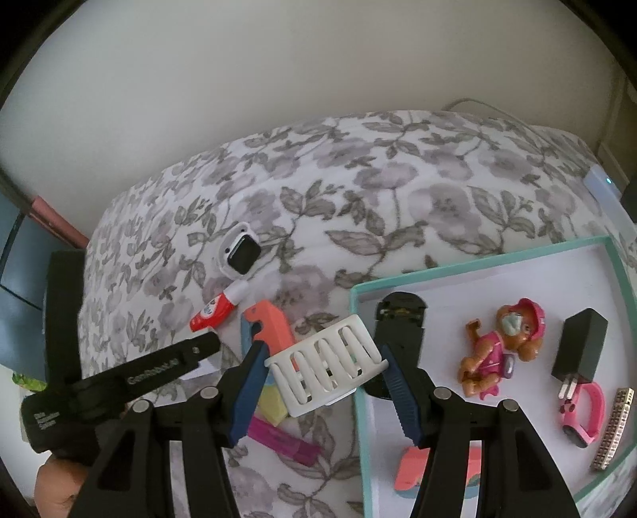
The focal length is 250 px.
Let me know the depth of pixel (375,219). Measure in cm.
The camera is 22.7 centimeters from pixel (375,219).

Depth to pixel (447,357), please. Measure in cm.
Somewhere near 15.9 centimeters.

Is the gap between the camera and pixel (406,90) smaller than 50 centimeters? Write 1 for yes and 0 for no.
1

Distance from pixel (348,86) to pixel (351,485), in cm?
About 49.7 centimeters, straight-line.

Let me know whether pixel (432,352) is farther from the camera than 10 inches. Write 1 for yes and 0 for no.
0

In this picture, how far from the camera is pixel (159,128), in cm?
Estimated at 38.2 centimeters.

